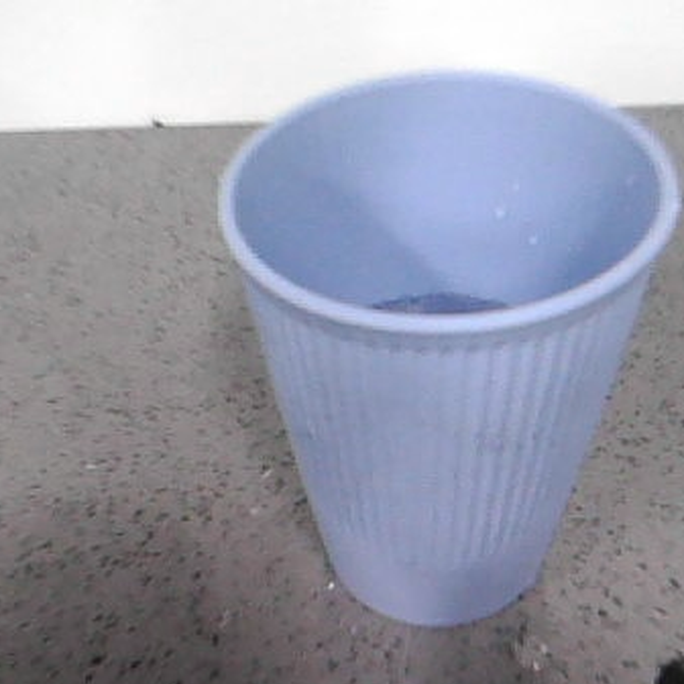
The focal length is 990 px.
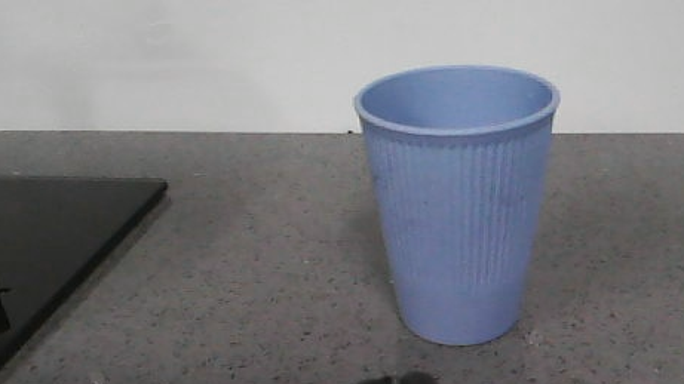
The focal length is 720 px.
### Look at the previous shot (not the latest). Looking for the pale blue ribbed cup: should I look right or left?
right

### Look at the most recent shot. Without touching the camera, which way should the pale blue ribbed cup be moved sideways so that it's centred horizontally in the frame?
left

